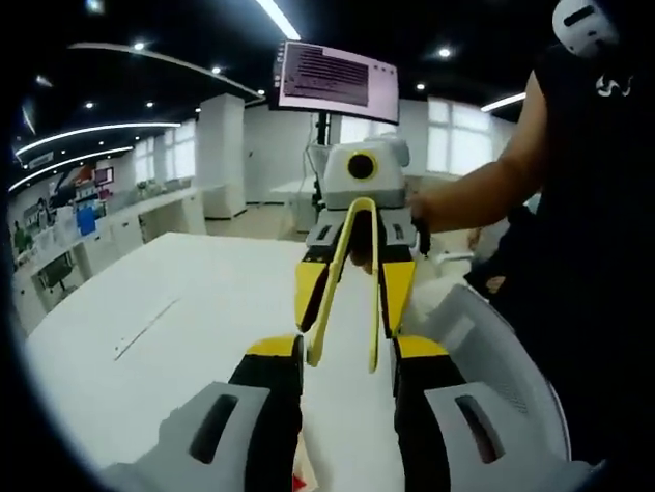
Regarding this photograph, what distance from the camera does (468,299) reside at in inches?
10.68

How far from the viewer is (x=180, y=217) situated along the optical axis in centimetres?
258.3

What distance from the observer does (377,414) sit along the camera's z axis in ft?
0.813

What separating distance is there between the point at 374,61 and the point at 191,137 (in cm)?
511.6

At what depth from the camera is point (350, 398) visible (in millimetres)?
281

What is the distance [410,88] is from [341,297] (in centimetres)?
485.2

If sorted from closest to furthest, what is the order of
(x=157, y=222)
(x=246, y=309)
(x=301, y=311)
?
(x=301, y=311) → (x=246, y=309) → (x=157, y=222)

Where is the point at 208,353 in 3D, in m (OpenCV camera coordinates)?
(-0.237, 0.210, 0.349)

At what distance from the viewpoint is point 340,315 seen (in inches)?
18.72

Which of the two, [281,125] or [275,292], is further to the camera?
[281,125]

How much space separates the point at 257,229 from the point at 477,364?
3367 mm

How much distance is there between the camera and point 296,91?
2.226 ft

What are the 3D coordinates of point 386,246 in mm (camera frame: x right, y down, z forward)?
(42, 0, 154)

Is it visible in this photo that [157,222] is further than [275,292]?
Yes

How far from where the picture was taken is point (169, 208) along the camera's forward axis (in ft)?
8.316

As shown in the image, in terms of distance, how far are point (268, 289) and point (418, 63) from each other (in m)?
4.204

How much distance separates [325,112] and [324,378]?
0.866m

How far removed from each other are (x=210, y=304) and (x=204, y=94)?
15.679 ft

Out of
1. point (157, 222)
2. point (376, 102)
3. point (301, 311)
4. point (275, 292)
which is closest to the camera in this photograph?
point (301, 311)

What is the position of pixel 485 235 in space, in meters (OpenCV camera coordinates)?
(0.972, -0.065, 1.097)

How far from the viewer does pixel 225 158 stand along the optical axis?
3575 mm

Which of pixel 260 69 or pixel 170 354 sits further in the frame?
pixel 260 69

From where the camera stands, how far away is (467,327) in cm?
25.3
